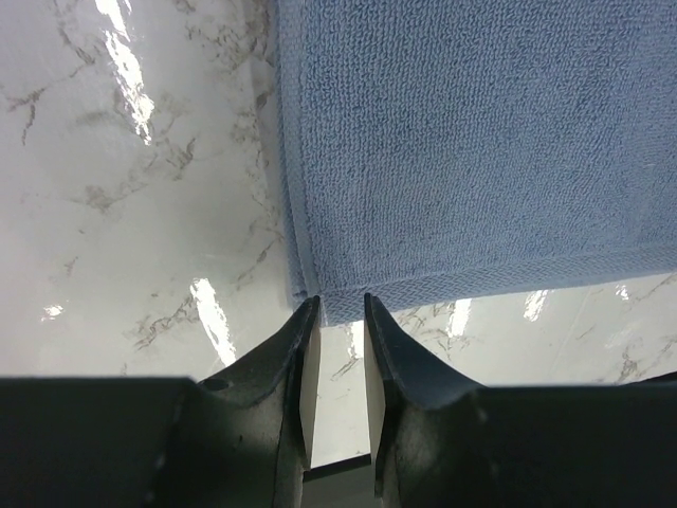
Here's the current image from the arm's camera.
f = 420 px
Please compare the spot at pixel <397, 170> and the spot at pixel <199, 43> and say which is nearer to the camera.
=> I'd say the spot at pixel <199, 43>.
Determine whether the spot at pixel <325, 414> is positioned farther from the camera than the spot at pixel <236, 327>.
=> yep
Please report the distance between the lens and the spot at pixel <202, 174>.
=> It's 12.8 cm away.
Is the spot at pixel <656, 230> less than 9.6 cm away from where the picture was taken?
=> nope
I'd like to know the distance between the spot at pixel <324, 34> and the spot at pixel <656, 230>.
=> Around 17.7 cm.
Find the depth of the spot at pixel <324, 34>.
=> The depth is 10.9 cm.
